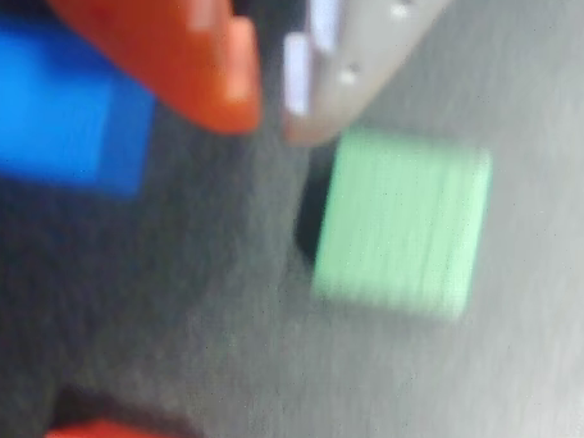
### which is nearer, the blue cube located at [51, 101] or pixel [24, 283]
The blue cube located at [51, 101].

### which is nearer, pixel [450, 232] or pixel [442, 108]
Pixel [450, 232].

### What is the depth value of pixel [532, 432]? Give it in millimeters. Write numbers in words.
One hundred eighty-five millimetres.

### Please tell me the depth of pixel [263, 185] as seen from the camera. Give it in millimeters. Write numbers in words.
One hundred ninety-eight millimetres.

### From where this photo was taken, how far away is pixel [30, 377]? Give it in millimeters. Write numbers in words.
Two hundred one millimetres.

